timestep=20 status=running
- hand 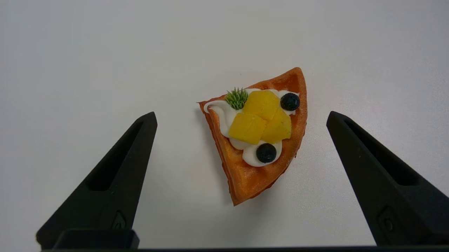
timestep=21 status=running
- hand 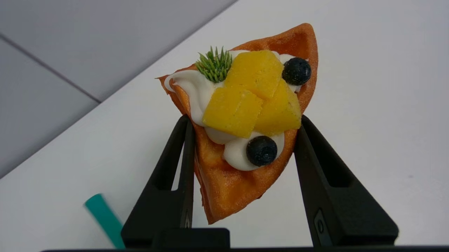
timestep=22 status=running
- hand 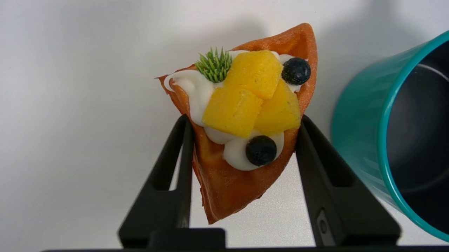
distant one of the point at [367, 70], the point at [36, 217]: the point at [36, 217]
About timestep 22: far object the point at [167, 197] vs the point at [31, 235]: the point at [31, 235]
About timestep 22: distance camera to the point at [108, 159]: 177 mm
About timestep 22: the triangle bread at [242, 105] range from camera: 98 mm
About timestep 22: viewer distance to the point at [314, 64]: 116 mm
